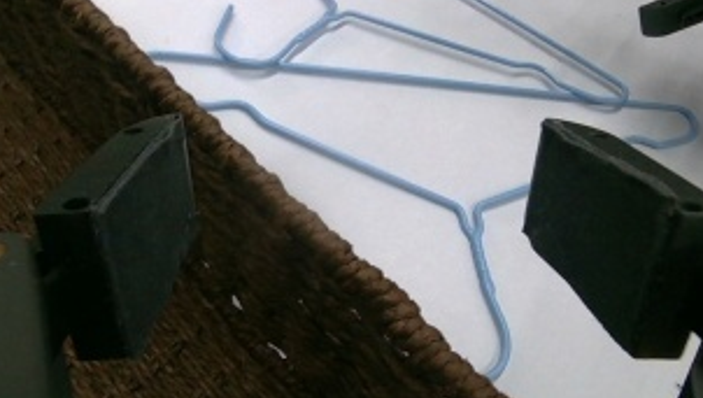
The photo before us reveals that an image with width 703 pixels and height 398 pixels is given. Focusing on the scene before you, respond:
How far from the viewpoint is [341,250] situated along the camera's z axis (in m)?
0.130

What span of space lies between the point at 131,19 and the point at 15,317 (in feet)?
1.024

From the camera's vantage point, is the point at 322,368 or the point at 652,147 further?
the point at 652,147

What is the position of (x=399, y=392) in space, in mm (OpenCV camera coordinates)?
(13, 54, 141)

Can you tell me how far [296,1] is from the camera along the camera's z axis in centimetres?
36.7

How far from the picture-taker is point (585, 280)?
95mm

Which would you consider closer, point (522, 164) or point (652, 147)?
point (522, 164)

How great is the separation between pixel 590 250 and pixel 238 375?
170 millimetres

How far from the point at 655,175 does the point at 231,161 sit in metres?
0.101

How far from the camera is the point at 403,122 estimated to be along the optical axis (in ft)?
1.068

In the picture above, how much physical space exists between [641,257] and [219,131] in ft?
0.352

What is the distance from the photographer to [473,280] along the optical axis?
0.903 ft

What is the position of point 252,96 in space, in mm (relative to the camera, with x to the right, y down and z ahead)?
(-61, -63, 310)

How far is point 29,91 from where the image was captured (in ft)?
0.902

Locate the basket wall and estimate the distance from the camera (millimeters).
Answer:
(306, 303), 161 millimeters

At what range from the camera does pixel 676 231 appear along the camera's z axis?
0.075m

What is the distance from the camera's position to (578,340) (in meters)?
0.270

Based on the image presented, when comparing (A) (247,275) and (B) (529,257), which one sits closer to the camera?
(A) (247,275)
